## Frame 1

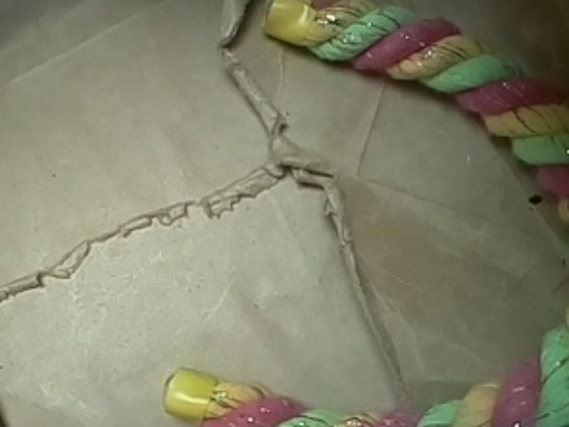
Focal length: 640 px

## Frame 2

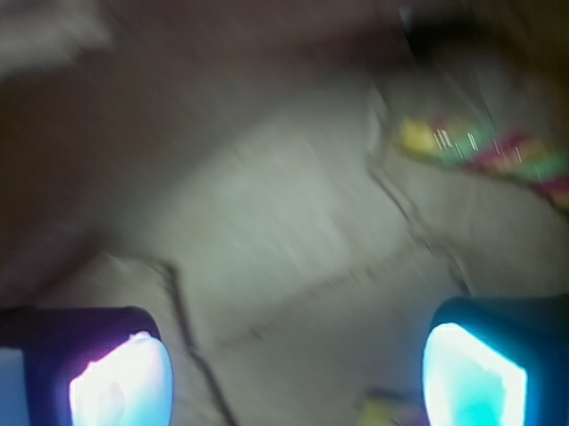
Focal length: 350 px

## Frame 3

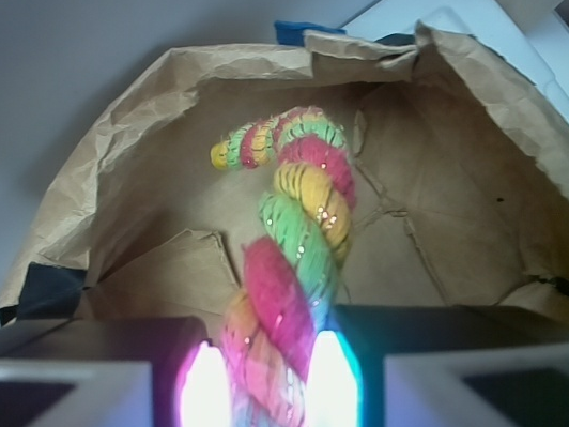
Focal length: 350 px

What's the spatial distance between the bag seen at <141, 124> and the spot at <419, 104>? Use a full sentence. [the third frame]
Between the bag seen at <141, 124> and the spot at <419, 104>, the distance is 16.8 centimetres.
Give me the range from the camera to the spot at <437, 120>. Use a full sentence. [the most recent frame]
The depth at the spot at <437, 120> is 22.3 centimetres.
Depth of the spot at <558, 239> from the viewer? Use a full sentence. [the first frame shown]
From where the picture was taken, the spot at <558, 239> is about 19.4 centimetres away.
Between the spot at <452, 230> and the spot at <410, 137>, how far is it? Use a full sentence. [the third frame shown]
The spot at <410, 137> and the spot at <452, 230> are 6.5 centimetres apart.
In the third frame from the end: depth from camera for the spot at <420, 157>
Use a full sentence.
The depth at the spot at <420, 157> is 20.0 centimetres.
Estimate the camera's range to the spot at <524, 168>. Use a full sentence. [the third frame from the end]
The depth of the spot at <524, 168> is 20.0 centimetres.
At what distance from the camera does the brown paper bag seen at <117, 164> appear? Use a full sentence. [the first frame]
The photo places the brown paper bag seen at <117, 164> at a depth of 19.3 centimetres.
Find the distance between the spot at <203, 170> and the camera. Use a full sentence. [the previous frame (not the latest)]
The spot at <203, 170> appears at a camera distance of 17.2 centimetres.
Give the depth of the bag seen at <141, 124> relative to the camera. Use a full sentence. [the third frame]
The bag seen at <141, 124> lies at roughly 15.9 centimetres from the camera.
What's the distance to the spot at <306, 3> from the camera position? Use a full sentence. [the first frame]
The spot at <306, 3> has a depth from the camera of 19.8 centimetres.
